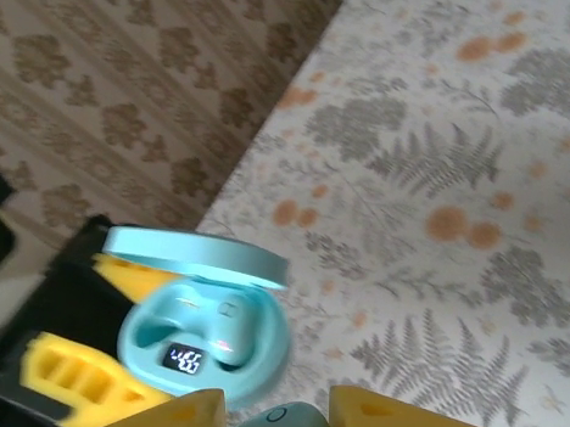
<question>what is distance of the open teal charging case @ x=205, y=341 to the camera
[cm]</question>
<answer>14 centimetres</answer>
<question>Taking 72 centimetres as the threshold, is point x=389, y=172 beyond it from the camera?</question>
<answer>no</answer>
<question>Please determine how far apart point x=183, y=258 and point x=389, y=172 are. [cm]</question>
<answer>46 centimetres</answer>
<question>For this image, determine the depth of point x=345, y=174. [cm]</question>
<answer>60 centimetres</answer>
